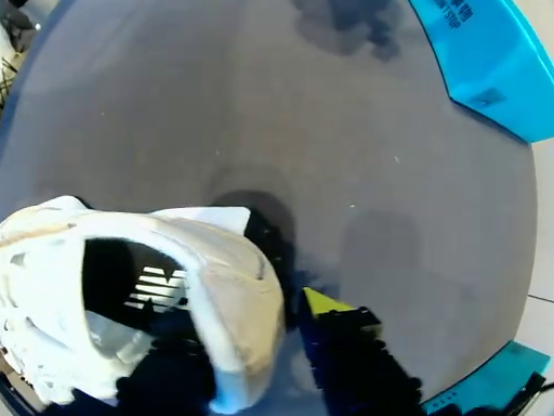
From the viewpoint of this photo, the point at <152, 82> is 6.0 in away.
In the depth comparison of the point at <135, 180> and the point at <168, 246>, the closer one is the point at <168, 246>.
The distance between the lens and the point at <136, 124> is 6.0 in.
